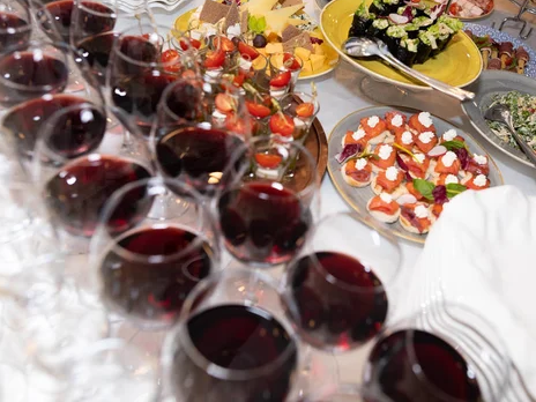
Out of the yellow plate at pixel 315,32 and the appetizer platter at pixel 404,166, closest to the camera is the appetizer platter.
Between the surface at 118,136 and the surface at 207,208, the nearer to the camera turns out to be the surface at 207,208.
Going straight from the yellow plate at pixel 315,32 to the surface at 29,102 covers 0.58 metres.
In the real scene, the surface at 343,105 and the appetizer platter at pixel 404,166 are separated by 0.20 metres, point to point.
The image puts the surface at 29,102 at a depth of 0.84 metres.
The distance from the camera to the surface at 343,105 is 1.21 metres.
